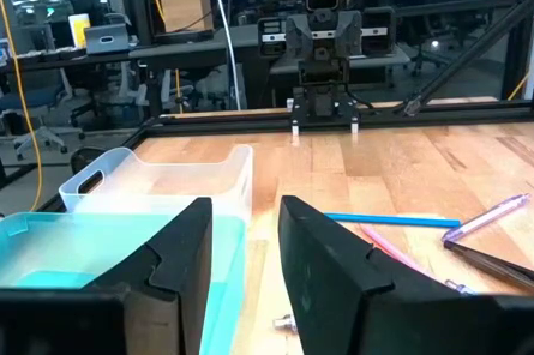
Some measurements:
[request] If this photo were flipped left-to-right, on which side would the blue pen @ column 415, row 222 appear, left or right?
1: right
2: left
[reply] 2
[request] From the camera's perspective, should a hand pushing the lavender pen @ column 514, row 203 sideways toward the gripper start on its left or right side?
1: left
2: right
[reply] 2
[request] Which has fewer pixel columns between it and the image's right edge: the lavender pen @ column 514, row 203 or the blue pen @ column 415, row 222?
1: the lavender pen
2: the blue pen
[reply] 1
